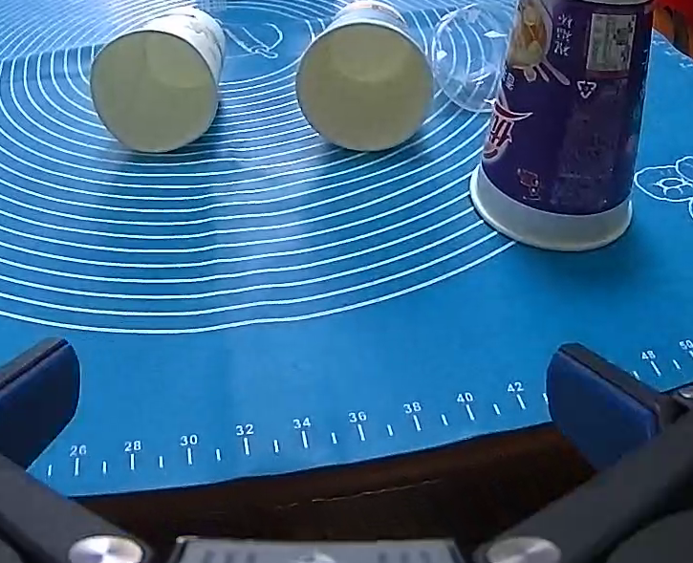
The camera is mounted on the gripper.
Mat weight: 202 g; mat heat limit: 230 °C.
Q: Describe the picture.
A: A gripper's two jaws reach over a blue mat with white rings and a numbered scale, where two cups lie on their sides and a purple one stands upside down.
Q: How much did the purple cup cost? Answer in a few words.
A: Can't tell from the photo.
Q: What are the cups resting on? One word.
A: Mat
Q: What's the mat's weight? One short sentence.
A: The mat weighs 202 g.
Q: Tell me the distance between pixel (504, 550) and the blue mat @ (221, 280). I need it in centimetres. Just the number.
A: 25.0
